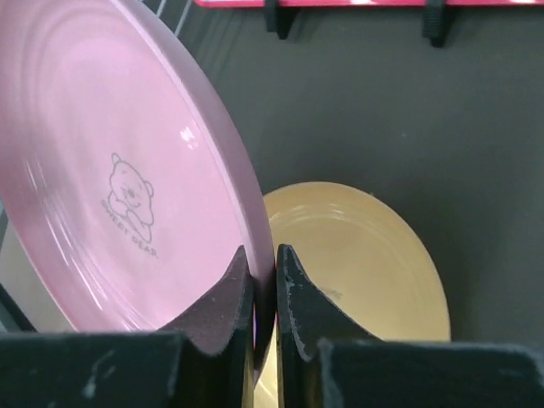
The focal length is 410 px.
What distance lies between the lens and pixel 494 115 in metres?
0.264

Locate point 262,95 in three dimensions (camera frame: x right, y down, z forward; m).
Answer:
(-0.009, -0.103, 0.389)

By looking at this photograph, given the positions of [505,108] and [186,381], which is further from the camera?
[505,108]

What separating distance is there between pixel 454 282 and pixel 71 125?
238mm

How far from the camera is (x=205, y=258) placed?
0.171m

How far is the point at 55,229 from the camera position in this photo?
240 mm

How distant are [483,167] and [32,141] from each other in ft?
0.881

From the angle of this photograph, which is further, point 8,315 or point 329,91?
point 8,315

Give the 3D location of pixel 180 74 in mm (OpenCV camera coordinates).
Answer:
(-23, -33, 103)

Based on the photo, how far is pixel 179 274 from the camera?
7.52 inches

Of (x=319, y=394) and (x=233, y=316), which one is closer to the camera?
(x=319, y=394)

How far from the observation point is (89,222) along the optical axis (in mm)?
228

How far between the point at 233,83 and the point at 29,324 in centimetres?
41.1

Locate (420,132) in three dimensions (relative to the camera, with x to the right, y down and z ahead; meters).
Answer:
(0.106, -0.052, 0.291)

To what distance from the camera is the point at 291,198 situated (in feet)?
1.030

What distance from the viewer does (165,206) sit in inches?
6.99

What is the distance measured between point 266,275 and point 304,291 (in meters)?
0.017

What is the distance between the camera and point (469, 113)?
27.4 cm

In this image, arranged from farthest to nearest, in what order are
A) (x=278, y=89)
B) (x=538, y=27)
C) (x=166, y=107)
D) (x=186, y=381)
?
(x=278, y=89) > (x=538, y=27) > (x=166, y=107) > (x=186, y=381)

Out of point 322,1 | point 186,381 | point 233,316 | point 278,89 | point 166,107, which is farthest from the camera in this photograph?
point 278,89

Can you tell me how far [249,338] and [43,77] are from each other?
178mm

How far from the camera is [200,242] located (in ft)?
0.556

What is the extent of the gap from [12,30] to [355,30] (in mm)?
258
